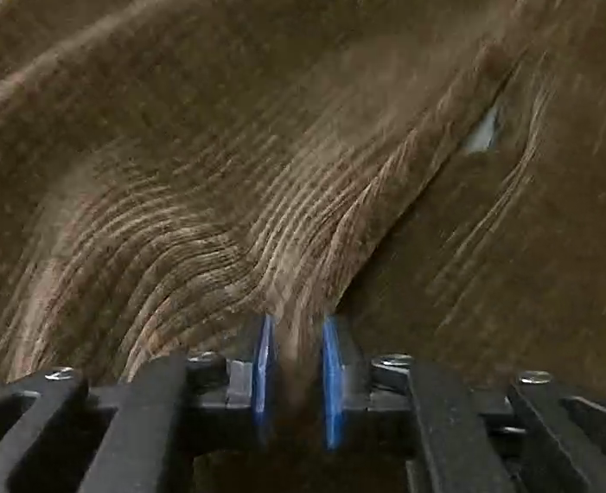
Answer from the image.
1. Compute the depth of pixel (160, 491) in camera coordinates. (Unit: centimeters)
7.4 centimeters
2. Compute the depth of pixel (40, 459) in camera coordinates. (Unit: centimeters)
8.2 centimeters
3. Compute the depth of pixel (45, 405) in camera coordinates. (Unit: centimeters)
9.2 centimeters
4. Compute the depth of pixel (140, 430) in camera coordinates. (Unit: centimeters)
8.8 centimeters
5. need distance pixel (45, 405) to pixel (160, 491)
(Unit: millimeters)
28 millimeters
